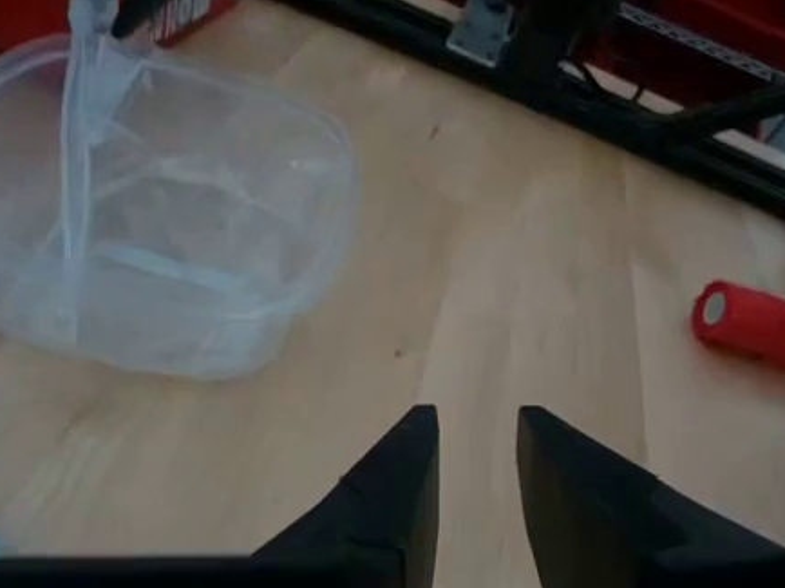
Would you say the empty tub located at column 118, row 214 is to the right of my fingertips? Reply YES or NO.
NO.
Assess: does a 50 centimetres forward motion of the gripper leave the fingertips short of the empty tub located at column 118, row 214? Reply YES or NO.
NO.
